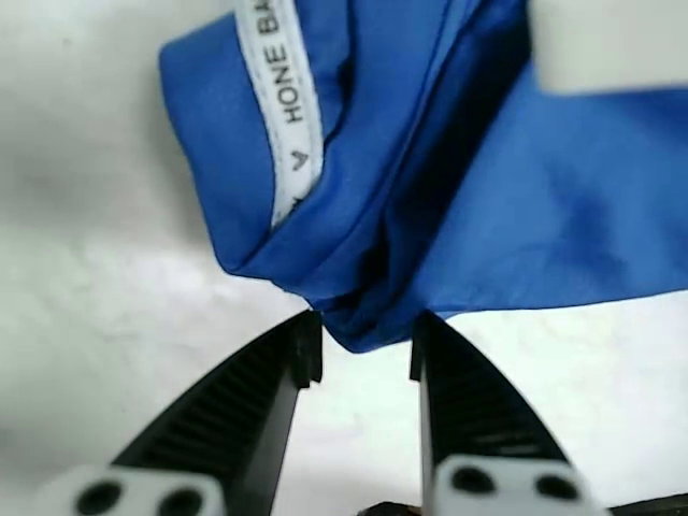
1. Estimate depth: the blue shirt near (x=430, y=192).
Estimated at 122 mm.
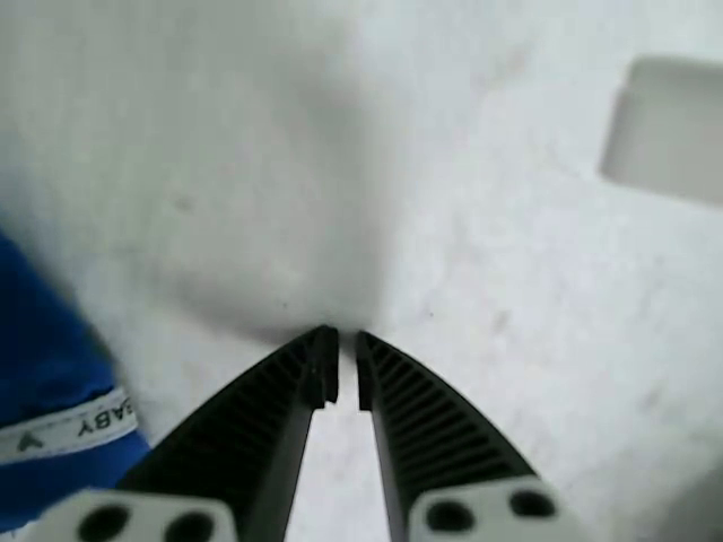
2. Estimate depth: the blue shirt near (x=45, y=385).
Estimated at 141 mm.
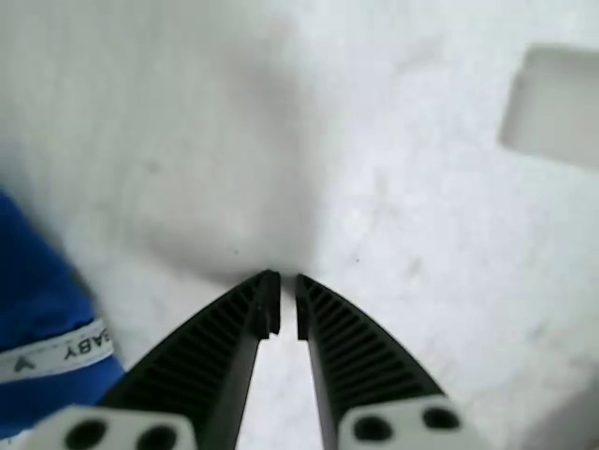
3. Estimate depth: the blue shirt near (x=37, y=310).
Estimated at 139 mm.
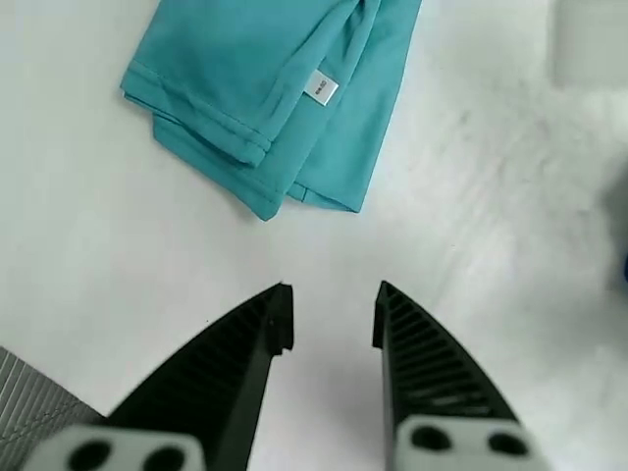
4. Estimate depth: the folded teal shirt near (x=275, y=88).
Estimated at 242 mm.
